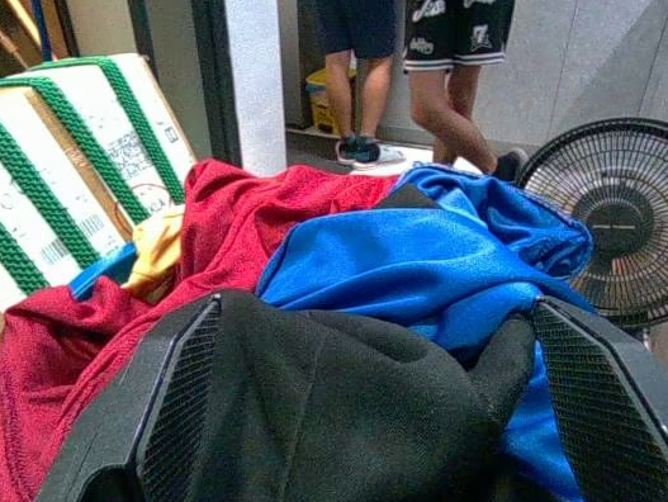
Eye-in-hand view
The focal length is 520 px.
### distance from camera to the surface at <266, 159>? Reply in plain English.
The distance from the camera to the surface at <266, 159> is 128.9 cm.

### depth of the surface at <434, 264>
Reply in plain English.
The surface at <434, 264> sits 16.2 cm from the camera.

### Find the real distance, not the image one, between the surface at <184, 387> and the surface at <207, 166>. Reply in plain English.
The vector from the surface at <184, 387> to the surface at <207, 166> has a length of 32.3 cm.

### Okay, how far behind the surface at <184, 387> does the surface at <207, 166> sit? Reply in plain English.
Along the depth axis, the surface at <207, 166> lies beyond the surface at <184, 387> by 30.3 cm.

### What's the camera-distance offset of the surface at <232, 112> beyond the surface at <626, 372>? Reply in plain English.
How much farther the surface at <232, 112> is than the surface at <626, 372> from the camera: 104.8 cm.

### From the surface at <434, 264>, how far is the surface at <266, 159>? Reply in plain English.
The 3D distance between the surface at <434, 264> and the surface at <266, 159> comes to 116.9 cm.

